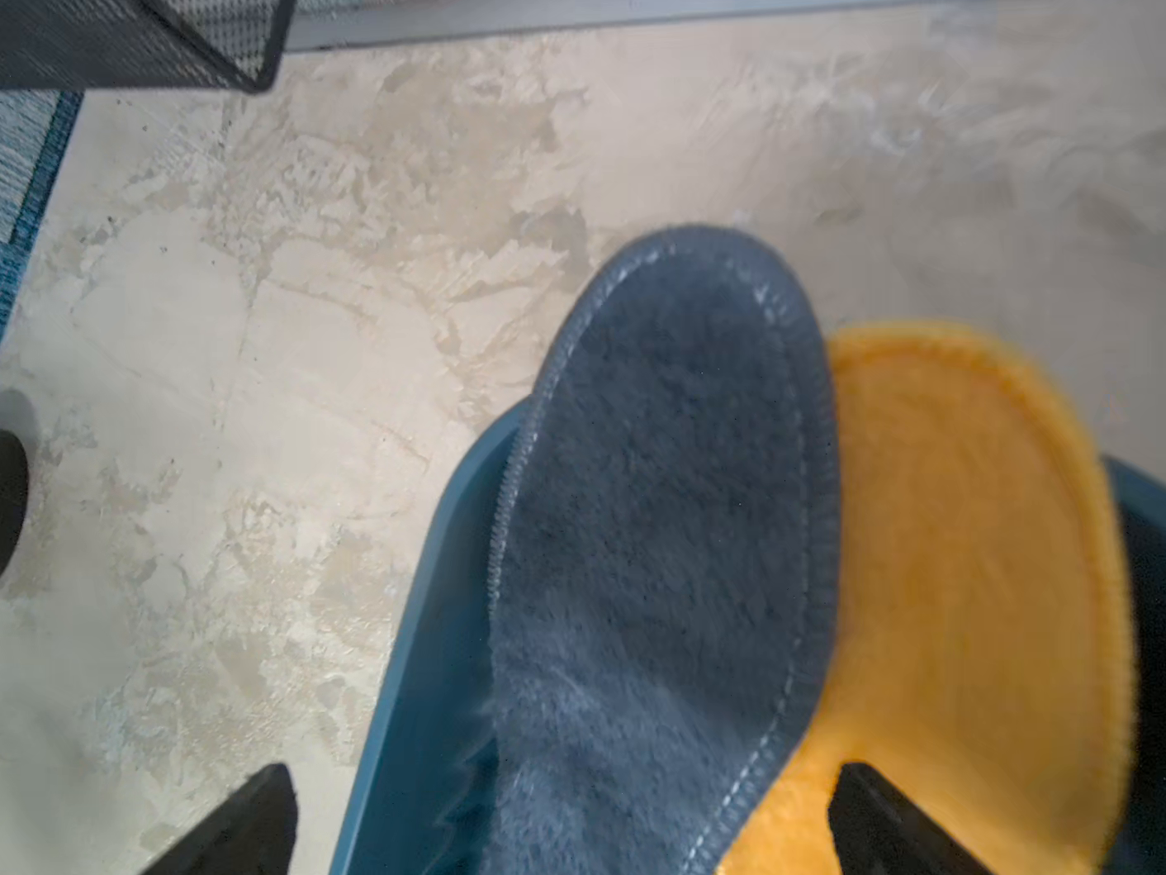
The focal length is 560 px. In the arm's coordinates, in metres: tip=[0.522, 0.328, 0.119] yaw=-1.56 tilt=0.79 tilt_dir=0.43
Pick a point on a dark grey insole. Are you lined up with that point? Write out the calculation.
Dark grey insole: at (657, 554)
Where the gripper would land if lowered vertically: (636, 759)
Gap right in the picture ~ 0.010 m
Gap up in the picture ~ 0.043 m
Picture right, in the arm's axes = (cos(yaw), sin(yaw)) = (cos(-1.56), sin(-1.56)) = (0.011, -1.000)
Picture up, in the arm's axes = (-sin(yaw), cos(yaw)) = (1.000, 0.011)
Move = gap right * picture right + gap up * picture up = 0.010 * (0.011, -1.000) + 0.043 * (1.000, 0.011) = (0.043, -0.010) m
Goal = tip + move = (0.522, 0.328) + (0.043, -0.010) = (0.565, 0.318) m
Length of the move = sqrt(0.043**2 + (-0.010)**2) = 0.044 m
Lined up (within 0.02 m)? 0.044 >= 0.02, so no
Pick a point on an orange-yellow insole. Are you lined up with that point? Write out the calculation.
Orange-yellow insole: at (966, 554)
Where the gripper would land if lowered vertically: (636, 759)
Gap right in the picture ~ 0.067 m
Gap up in the picture ~ 0.040 m
Picture right, in the arm's axes = (cos(yaw), sin(yaw)) = (cos(-1.56), sin(-1.56)) = (0.011, -1.000)
Picture up, in the arm's axes = (-sin(yaw), cos(yaw)) = (1.000, 0.011)
Move = gap right * picture right + gap up * picture up = 0.067 * (0.011, -1.000) + 0.040 * (1.000, 0.011) = (0.041, -0.067) m
Goal = tip + move = (0.522, 0.328) + (0.041, -0.067) = (0.563, 0.261) m
Length of the move = sqrt(0.041**2 + (-0.067)**2) = 0.079 m
Lined up (within 0.02 m)? 0.079 >= 0.02, so no
